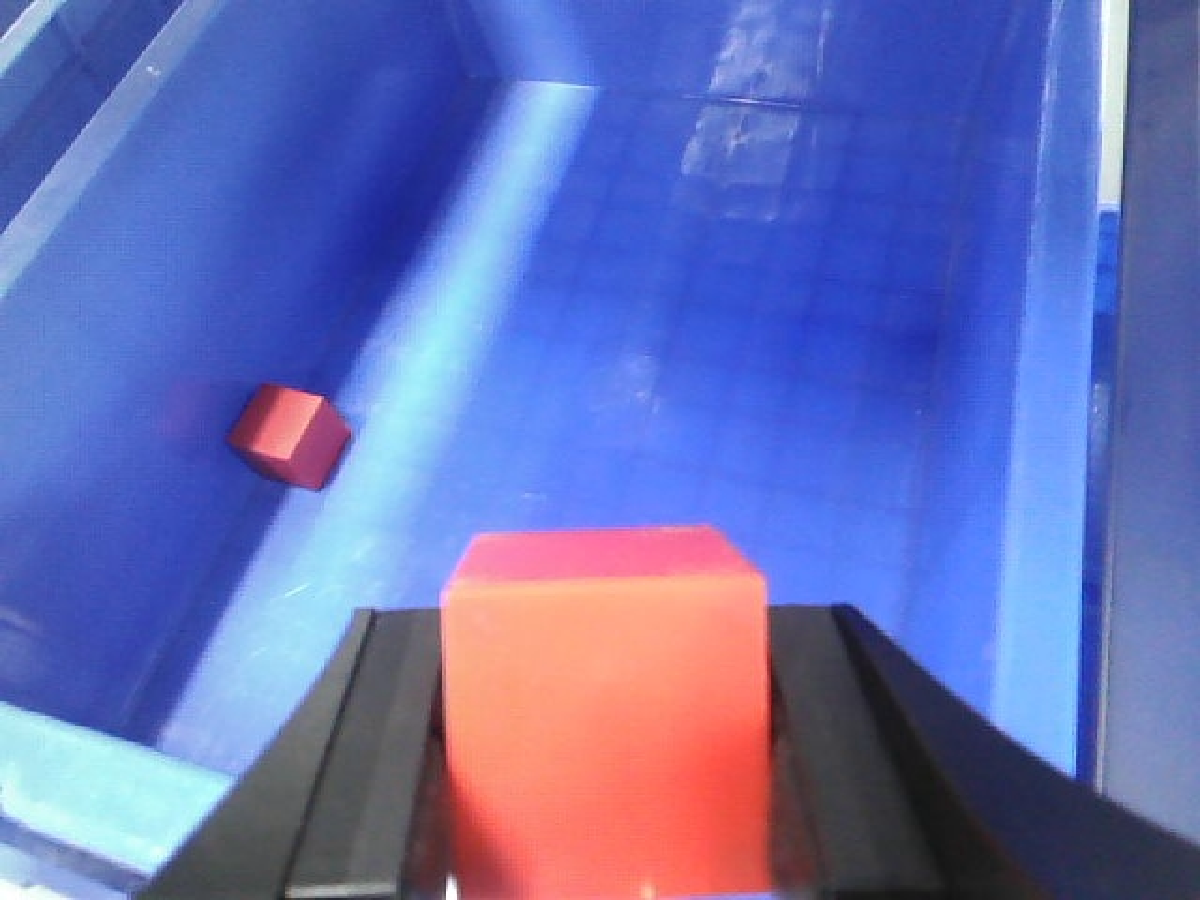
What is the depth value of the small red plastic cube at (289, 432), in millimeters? Roughly 421 millimeters from the viewpoint.
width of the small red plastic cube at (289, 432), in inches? roughly 1.9 inches
